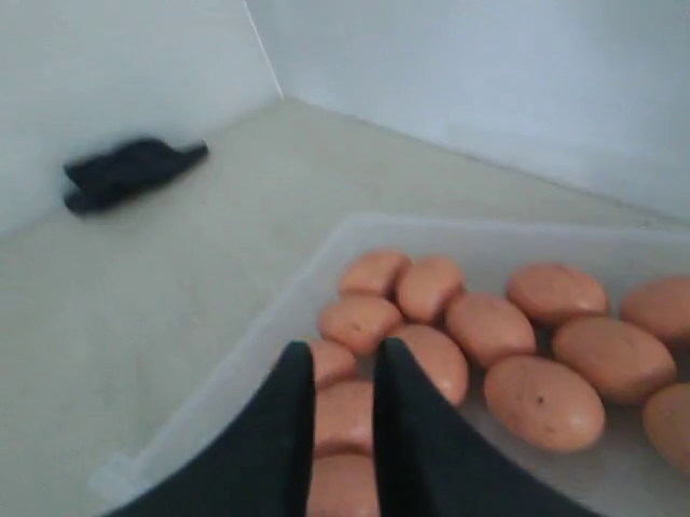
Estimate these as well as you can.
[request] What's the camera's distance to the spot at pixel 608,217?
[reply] 40.0 cm.
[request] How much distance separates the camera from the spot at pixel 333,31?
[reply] 64.7 cm.
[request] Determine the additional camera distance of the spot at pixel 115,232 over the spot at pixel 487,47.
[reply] 20.9 cm.
